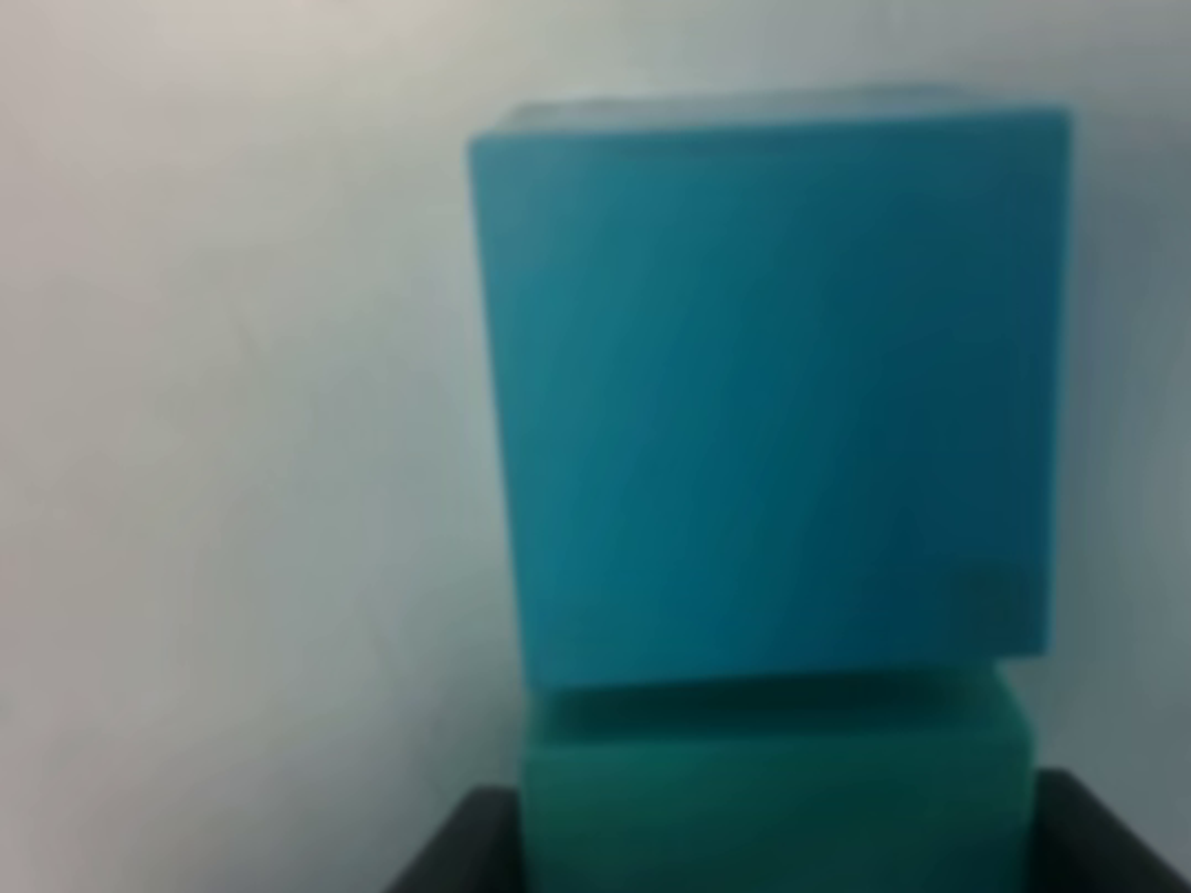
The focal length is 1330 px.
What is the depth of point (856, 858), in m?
0.113
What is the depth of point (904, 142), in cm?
9.3
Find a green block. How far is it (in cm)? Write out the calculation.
Pixel: (774, 872)
Endpoints: (524, 858), (1024, 858)
Apparent size = 1024 - 524 = 500 px
True size ≈ 4.2 cm
Depth = focal length × true size / apparent size = 1330 × 4.2 / 500 = 11.2 cm
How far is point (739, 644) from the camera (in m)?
0.104
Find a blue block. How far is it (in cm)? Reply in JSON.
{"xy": [774, 392], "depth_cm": 9.8}
